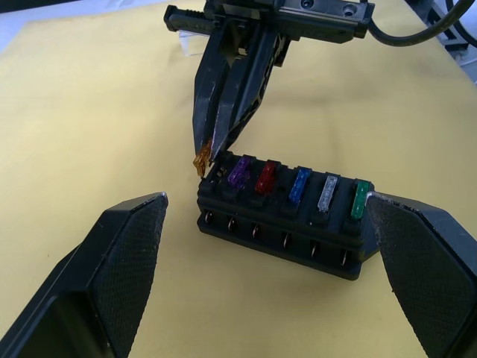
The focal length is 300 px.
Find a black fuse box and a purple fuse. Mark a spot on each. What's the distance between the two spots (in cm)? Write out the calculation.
Black fuse box: at (330, 242), depth: about 14.6 cm
Purple fuse: at (239, 175), depth: about 16.5 cm
Offset across the image: about 5.6 cm
Depth offset = 16.5 - 14.6 = 1.9 cm
Distance = sqrt(offset across the image^2 + depth offset^2) = sqrt(5.6^2 + 1.9^2) = 5.9 cm
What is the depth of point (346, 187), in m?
0.156
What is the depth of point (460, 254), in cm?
6.1
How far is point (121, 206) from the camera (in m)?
0.082
